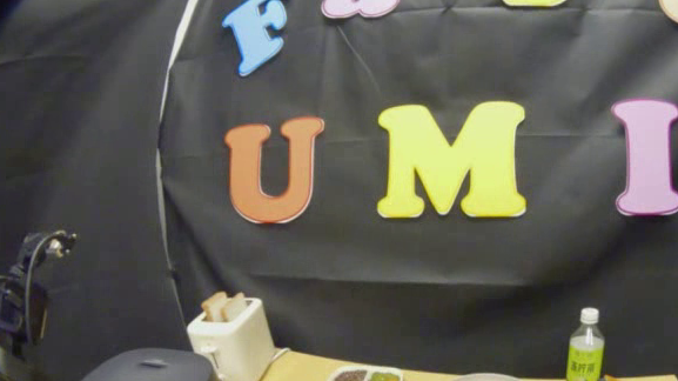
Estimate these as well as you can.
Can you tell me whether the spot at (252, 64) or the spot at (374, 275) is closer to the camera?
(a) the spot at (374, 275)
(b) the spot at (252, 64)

a

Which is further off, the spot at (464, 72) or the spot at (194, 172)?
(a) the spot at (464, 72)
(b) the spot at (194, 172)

b

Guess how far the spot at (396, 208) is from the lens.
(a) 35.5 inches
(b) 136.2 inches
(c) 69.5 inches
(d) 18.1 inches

a

